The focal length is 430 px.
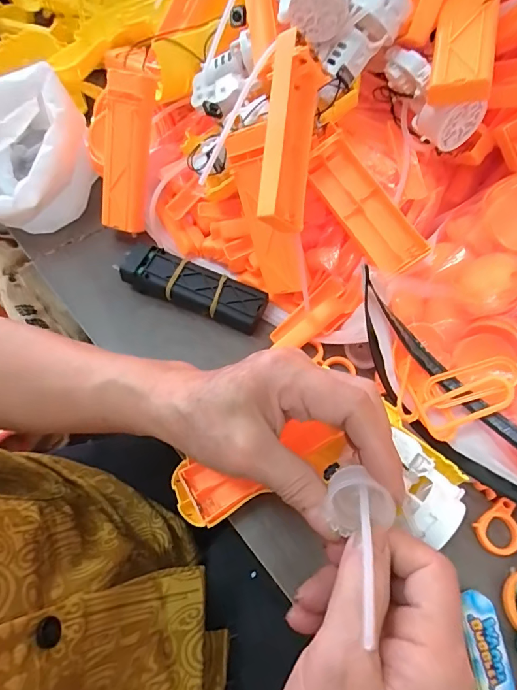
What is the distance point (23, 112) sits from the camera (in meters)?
0.367

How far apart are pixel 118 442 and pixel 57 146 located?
264mm

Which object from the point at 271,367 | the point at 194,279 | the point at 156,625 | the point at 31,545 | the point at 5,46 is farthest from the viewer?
the point at 5,46

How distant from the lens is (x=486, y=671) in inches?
8.89

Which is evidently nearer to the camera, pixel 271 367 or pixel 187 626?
pixel 271 367

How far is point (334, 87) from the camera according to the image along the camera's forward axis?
0.894ft

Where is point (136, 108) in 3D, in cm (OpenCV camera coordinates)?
(-8.5, -16.5, 30.2)

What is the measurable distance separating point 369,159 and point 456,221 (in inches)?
2.87

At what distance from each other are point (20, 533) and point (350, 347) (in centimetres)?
22.2

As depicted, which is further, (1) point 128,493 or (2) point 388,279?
(1) point 128,493

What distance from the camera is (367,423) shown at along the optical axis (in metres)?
0.180

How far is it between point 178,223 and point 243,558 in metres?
0.275

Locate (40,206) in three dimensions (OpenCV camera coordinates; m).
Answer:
(-0.167, -0.105, 0.330)

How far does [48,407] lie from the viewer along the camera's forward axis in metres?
0.249

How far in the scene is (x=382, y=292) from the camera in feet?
0.850

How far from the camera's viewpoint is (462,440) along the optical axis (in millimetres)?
259

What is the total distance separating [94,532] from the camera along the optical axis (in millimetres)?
273

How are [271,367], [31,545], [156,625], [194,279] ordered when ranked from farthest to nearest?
[194,279] → [156,625] → [31,545] → [271,367]

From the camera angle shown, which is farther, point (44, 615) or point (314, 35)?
point (314, 35)

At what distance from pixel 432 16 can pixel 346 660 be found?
32.7 cm

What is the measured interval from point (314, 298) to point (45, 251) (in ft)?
0.731

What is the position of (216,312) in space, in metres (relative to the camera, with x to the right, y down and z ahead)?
(-0.031, -0.024, 0.314)

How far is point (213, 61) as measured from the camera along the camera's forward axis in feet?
0.971
